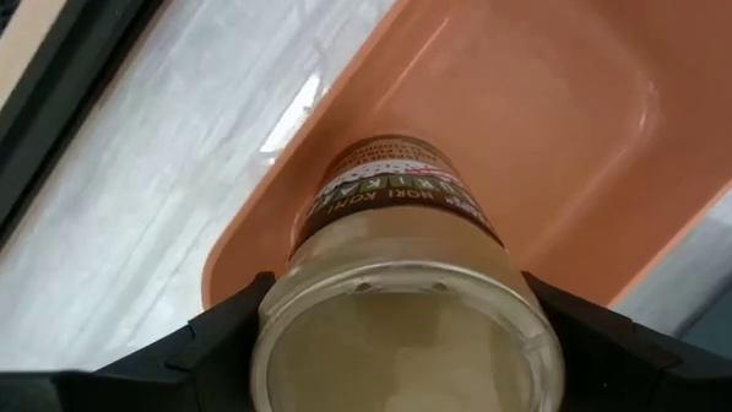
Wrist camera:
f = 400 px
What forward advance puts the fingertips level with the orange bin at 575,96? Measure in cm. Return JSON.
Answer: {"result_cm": 10.2}
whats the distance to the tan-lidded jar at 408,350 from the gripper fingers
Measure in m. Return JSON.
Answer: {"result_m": 0.036}
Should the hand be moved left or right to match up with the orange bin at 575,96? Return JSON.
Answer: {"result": "right"}
